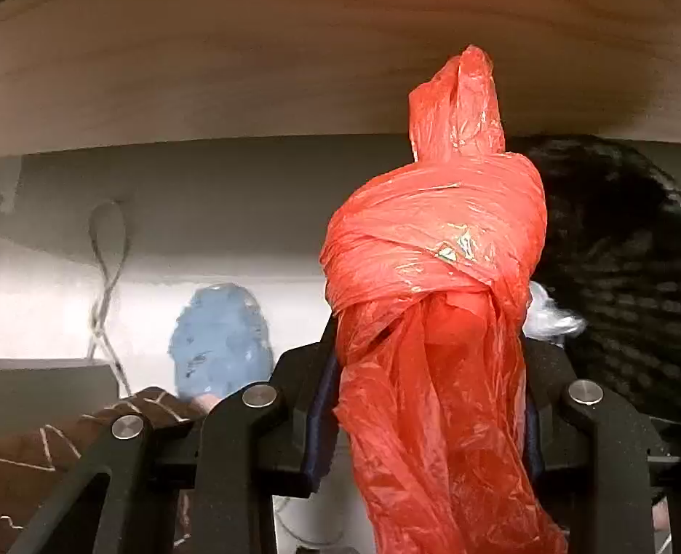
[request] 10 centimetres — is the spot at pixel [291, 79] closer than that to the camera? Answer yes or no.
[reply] No
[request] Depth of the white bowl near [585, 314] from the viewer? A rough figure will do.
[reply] I can't tell, because I don't see any white bowl.
